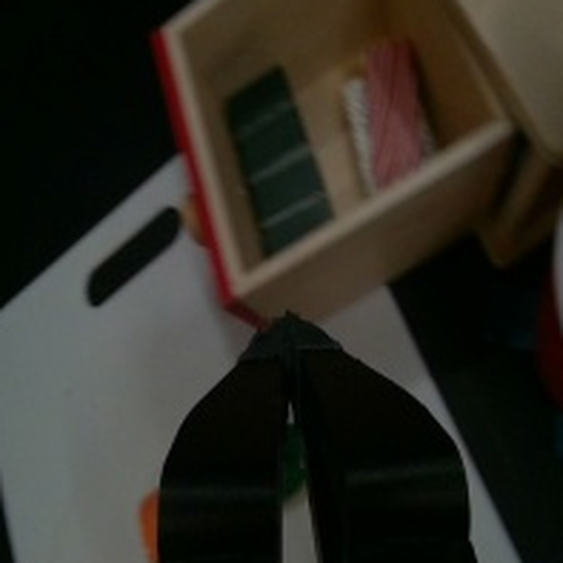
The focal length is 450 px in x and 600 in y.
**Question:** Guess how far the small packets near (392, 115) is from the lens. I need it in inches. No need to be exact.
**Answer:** 9 inches.

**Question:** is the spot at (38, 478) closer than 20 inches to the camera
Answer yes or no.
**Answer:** Yes.

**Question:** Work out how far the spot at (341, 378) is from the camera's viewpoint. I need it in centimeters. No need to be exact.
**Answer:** 10 centimeters.

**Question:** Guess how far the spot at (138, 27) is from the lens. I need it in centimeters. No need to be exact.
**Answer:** 36 centimeters.

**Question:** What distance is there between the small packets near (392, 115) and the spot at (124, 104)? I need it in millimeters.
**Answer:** 217 millimeters.

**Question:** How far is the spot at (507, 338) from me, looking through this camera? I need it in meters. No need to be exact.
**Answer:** 0.24 meters.

